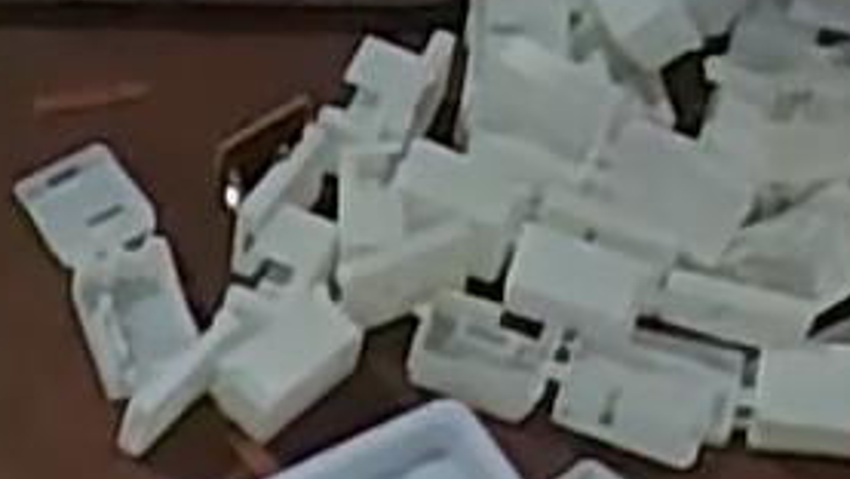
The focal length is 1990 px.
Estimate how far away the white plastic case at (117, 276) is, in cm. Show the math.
Edge pixels: (63, 155), (164, 378)
Actual span ≈ 4.6 cm
Span in pixels = √((164 - 63)² + (378 - 155)²) = 245 px
Depth = focal length · actual span / span in pixels = 1990 · 4.6 / 245 = 37.4 cm
